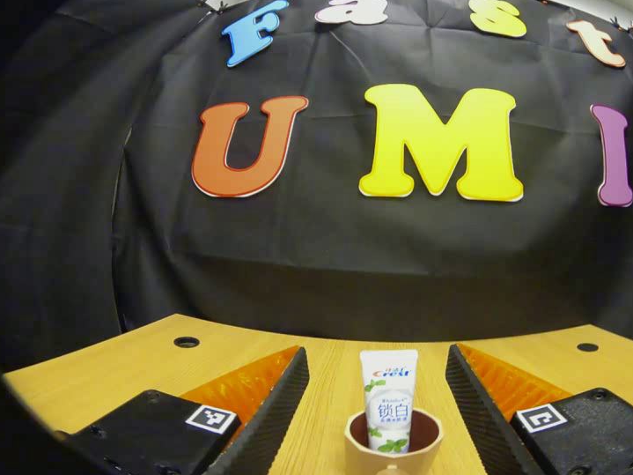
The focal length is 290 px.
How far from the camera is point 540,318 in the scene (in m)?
0.45

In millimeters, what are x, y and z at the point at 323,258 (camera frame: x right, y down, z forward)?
(13, 48, 562)

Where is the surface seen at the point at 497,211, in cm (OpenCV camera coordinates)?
(35.5, -5.9, 47.1)

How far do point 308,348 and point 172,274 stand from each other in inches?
15.73

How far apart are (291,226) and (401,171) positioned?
260mm

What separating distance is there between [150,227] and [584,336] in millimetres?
1095

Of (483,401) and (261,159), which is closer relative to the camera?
(483,401)

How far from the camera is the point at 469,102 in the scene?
0.49 meters

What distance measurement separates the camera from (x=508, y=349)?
1.340ft

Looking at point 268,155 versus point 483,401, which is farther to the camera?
point 268,155

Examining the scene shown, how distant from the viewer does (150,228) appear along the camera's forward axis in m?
0.66

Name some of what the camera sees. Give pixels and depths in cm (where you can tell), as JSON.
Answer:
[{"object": "white toothpaste tube", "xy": [388, 398], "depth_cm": 17.5}, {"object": "beige cup", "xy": [391, 462]}, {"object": "wooden desktop", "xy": [86, 383]}]

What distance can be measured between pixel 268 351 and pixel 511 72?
2.970 feet

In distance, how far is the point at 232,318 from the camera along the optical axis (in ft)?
2.02

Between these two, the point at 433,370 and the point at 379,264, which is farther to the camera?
the point at 379,264

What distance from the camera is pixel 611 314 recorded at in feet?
1.27

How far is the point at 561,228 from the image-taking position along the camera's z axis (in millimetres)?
426

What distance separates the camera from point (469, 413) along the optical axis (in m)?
0.08
